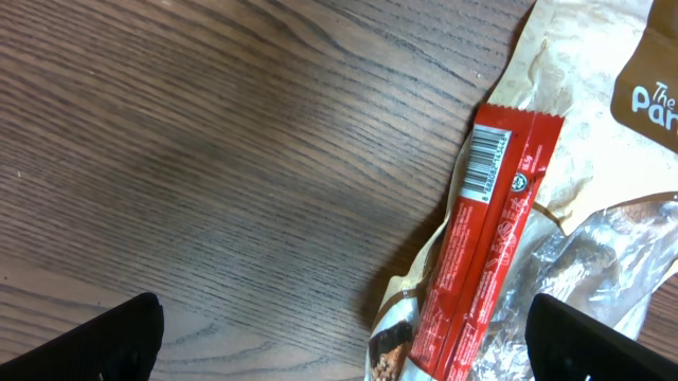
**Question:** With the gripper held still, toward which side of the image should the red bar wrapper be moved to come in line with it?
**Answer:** Left

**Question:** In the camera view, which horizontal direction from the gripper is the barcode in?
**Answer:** Right

